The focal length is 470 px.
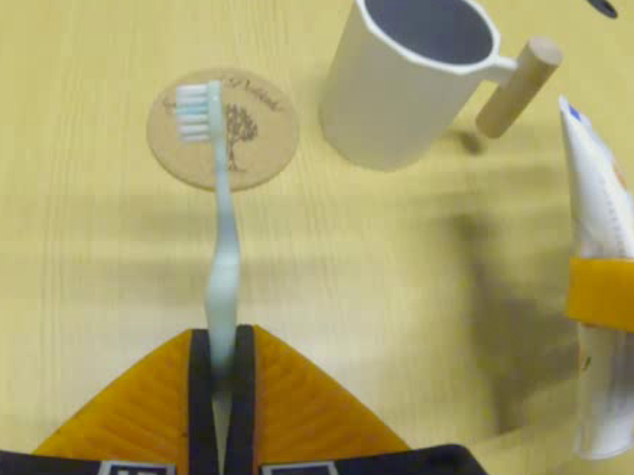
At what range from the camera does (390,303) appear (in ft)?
0.791

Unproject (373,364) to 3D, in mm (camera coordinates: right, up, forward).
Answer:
(31, -75, 229)

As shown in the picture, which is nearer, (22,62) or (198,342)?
(198,342)

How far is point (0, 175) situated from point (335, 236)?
0.194 metres

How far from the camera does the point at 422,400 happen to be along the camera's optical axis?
22.9 centimetres

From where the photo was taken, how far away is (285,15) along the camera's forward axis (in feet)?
0.960

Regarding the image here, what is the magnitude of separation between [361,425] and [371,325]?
144 millimetres

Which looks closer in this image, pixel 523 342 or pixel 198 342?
pixel 198 342

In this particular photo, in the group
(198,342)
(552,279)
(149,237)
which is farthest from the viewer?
(552,279)

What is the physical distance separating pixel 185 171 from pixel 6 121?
0.397 ft

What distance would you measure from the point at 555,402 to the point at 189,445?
0.257m

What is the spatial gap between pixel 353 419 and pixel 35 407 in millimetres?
174

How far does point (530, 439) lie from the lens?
237 mm

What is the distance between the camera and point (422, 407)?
0.750ft

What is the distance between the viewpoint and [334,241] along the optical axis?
0.247 meters

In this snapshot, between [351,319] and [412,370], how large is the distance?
47 millimetres

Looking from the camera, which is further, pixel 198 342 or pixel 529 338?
pixel 529 338

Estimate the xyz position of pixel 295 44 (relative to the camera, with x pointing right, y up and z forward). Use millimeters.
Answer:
(-11, 148, 286)

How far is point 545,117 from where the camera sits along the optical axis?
32.0 cm

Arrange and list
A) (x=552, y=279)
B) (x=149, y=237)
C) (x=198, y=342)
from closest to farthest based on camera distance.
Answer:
(x=198, y=342) → (x=149, y=237) → (x=552, y=279)

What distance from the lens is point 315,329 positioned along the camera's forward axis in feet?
0.750

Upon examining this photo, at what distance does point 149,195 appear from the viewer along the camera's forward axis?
9.05 inches

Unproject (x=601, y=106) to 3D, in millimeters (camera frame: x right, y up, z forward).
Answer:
(268, 114, 346)
